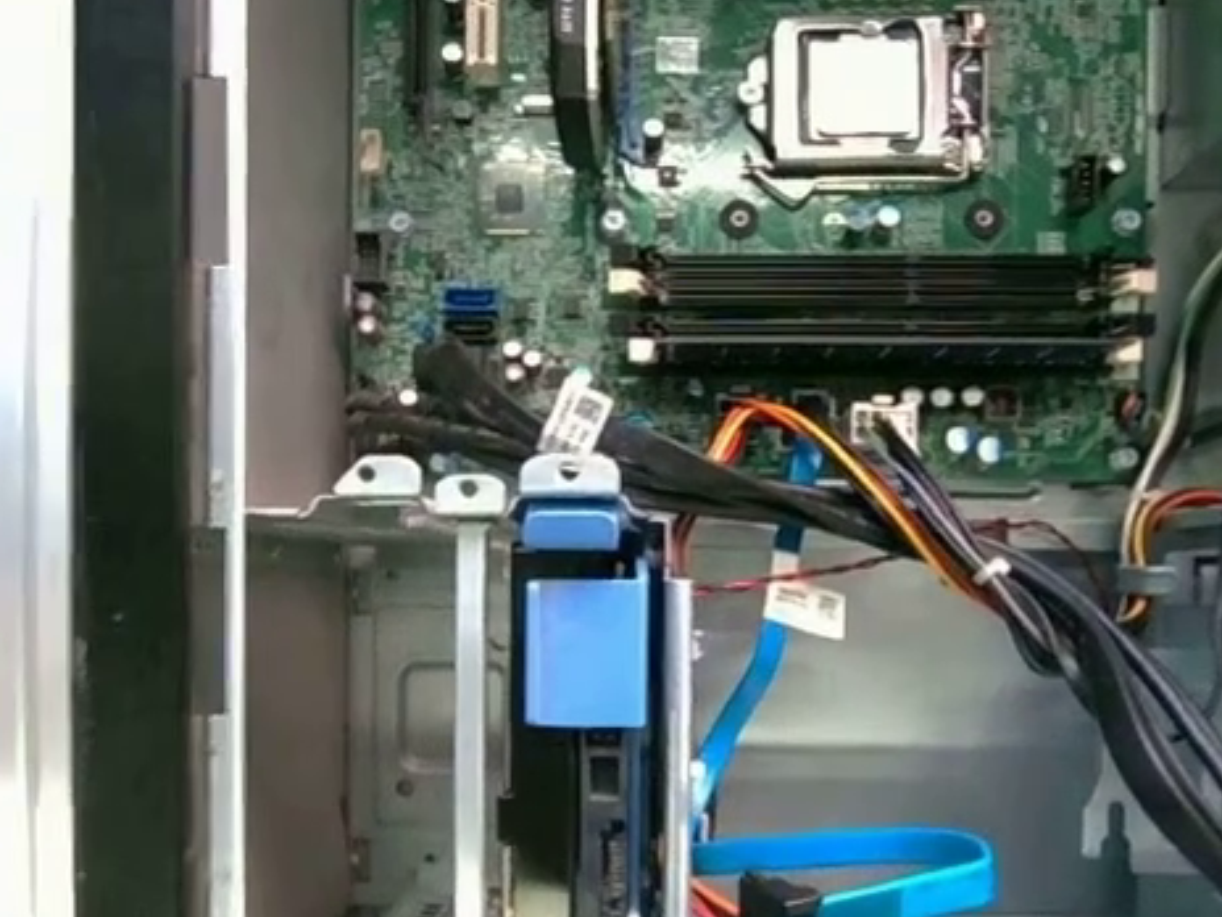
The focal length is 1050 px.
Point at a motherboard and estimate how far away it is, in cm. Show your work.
Pixel: (841, 188)
Edge pixels: (356, 226), (1146, 226)
Apparent size = 1146 - 356 = 790 px
Physical size ≈ 24.1 cm
Depth = focal length * physical size / apparent size = 1050 * 24.1 / 790 = 32.0 cm
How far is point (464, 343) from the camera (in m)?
0.319
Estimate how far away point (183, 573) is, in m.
0.171
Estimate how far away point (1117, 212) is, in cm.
31.5
